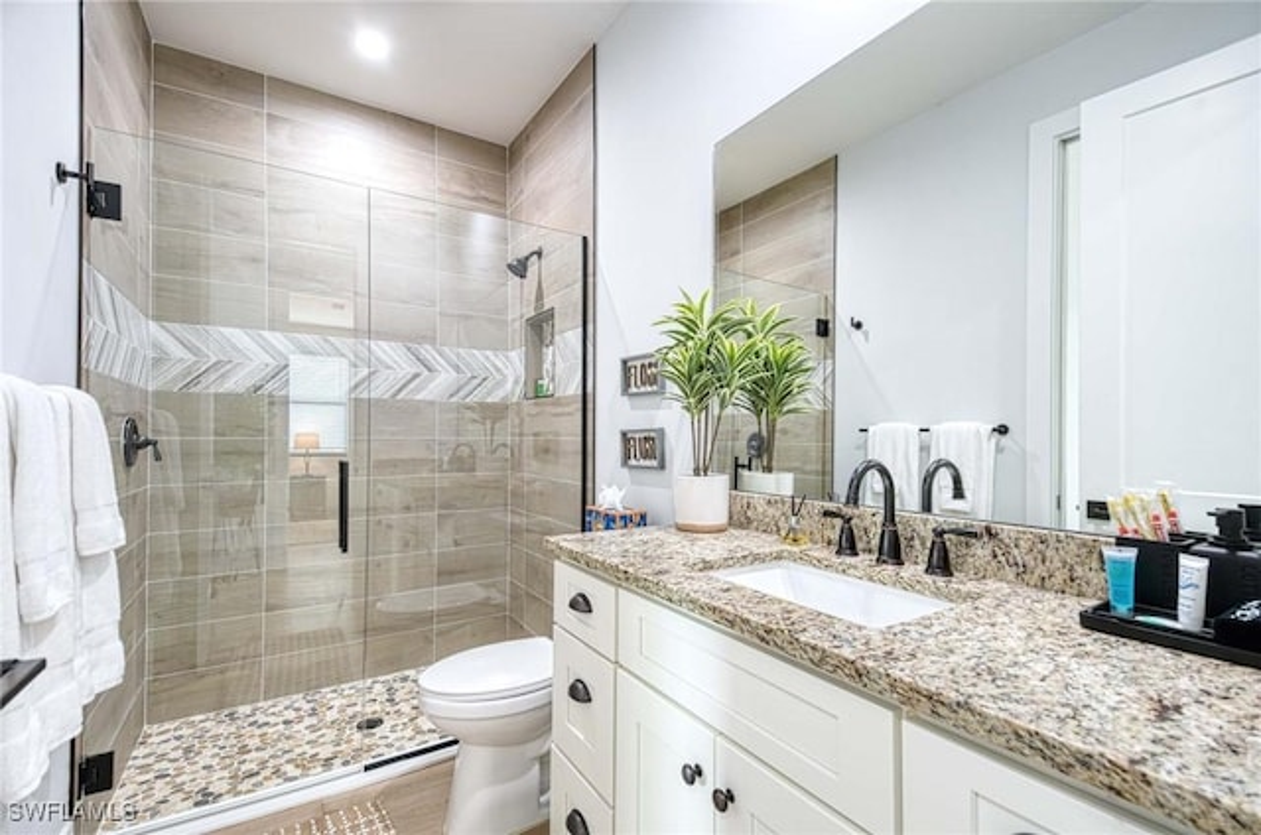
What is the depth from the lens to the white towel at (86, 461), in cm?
121.1
